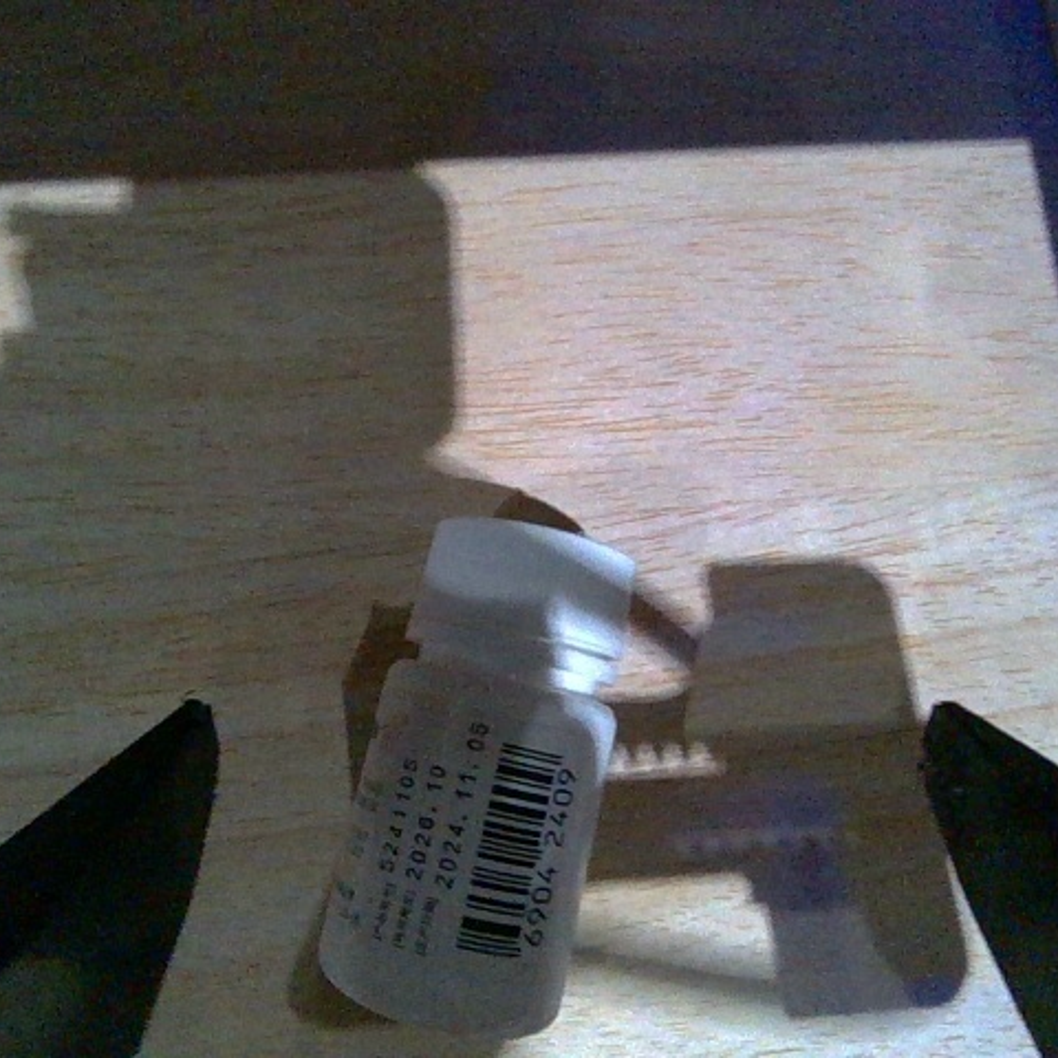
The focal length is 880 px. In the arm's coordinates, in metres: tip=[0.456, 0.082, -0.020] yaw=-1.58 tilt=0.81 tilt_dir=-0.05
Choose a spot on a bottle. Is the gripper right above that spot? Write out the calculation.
Bottle: at (461, 865)
Spot straight below the gripper: (562, 736)
Error right in the image ≈ -0.011 m
Error up in the image ≈ -0.013 m
Image right, in the arm's axes = (cos(yaw), sin(yaw)) = (cos(-1.58), sin(-1.58)) = (-0.009, -1.000)
Image up, in the arm's axes = (-sin(yaw), cos(yaw)) = (1.000, -0.009)
Move = error right × image right + error up × image up = -0.011 × (-0.009, -1.000) + (-0.013) × (1.000, -0.009) = (-0.013, 0.011) m
Goal = tip + move = (0.456, 0.082) + (-0.013, 0.011) = (0.443, 0.093) m
Length of the move = √((-0.013)² + 0.011²) = 0.017 m
Lined up (within 0.02 m)? 0.017 < 0.02, so yes
